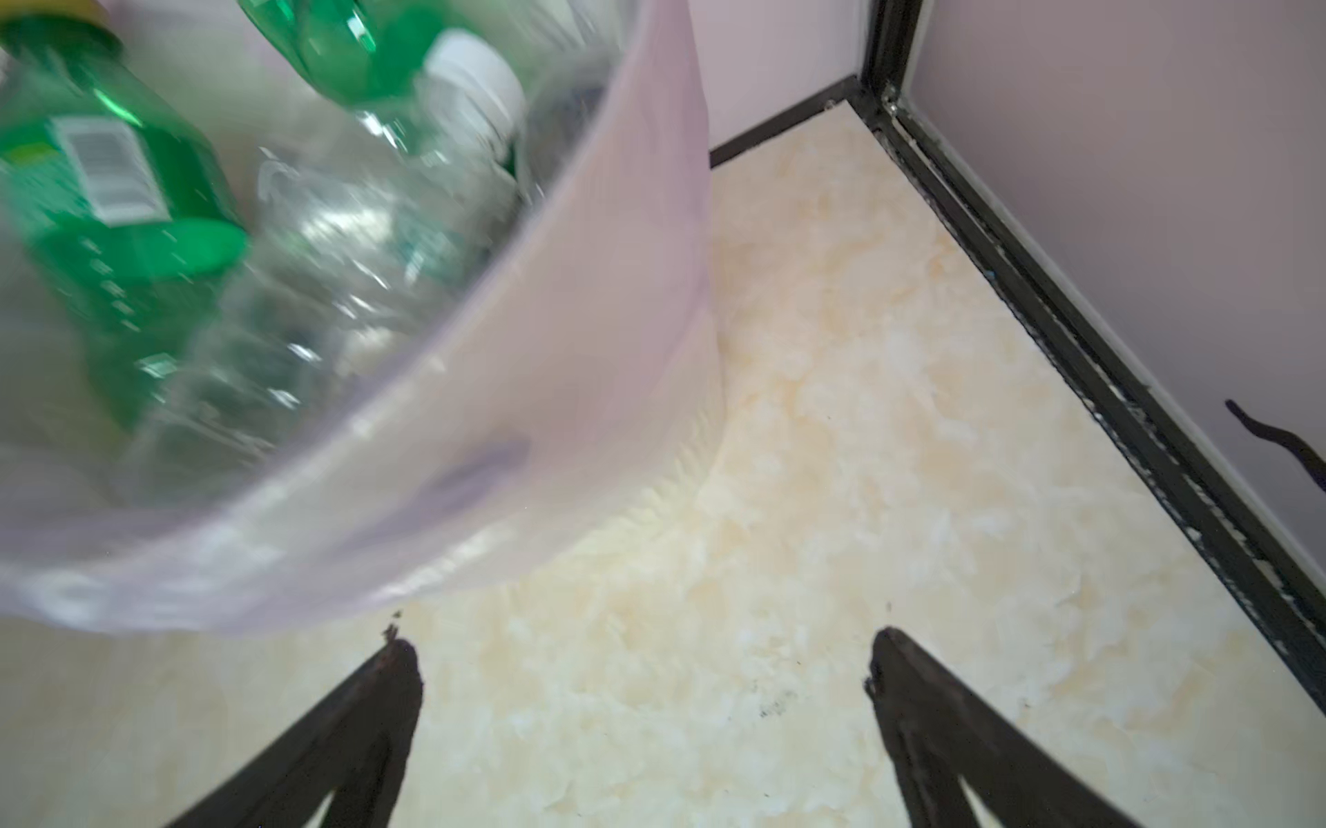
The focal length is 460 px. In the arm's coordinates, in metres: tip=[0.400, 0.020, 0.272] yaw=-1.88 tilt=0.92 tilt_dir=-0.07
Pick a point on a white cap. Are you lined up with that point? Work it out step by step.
White cap: pixel (463, 61)
Spot straight below the gripper: (747, 626)
Error right in the picture ≈ -0.054 m
Error up in the picture ≈ 0.165 m
Picture right, in the arm's axes = (cos(yaw), sin(yaw)) = (cos(-1.88), sin(-1.88)) = (-0.304, -0.953)
Picture up, in the arm's axes = (-sin(yaw), cos(yaw)) = (0.953, -0.304)
Move = error right × picture right + error up × picture up = -0.054 × (-0.304, -0.953) + 0.165 × (0.953, -0.304) = (0.174, 0.001) m
New position = tip + move = (0.400, 0.020) + (0.174, 0.001) = (0.574, 0.021) m
Length of the move = √(0.174² + 0.001²) = 0.174 m
Lined up (within 0.02 m)? 0.174 ≥ 0.02, so no
